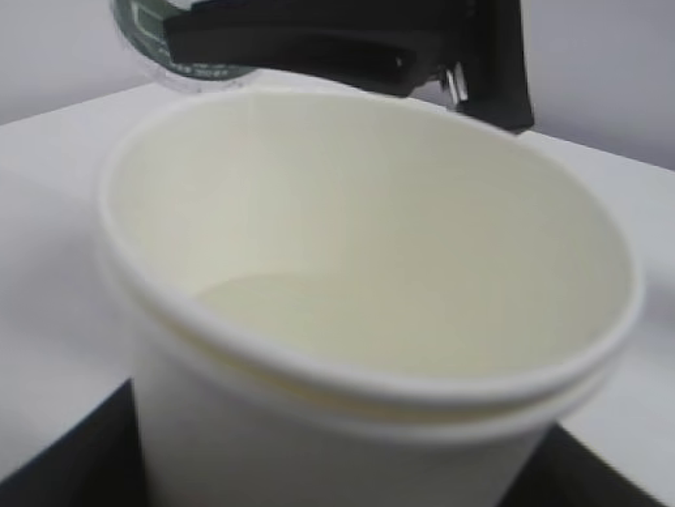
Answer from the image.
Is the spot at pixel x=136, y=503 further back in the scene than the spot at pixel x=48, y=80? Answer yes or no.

No.

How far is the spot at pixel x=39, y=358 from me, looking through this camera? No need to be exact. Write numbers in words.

Twenty-four centimetres.

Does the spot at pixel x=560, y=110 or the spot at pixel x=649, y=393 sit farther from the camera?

The spot at pixel x=560, y=110.

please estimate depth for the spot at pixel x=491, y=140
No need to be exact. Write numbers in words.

Eleven centimetres.

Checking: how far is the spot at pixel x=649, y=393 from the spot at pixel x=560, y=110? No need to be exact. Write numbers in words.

Forty-one centimetres.

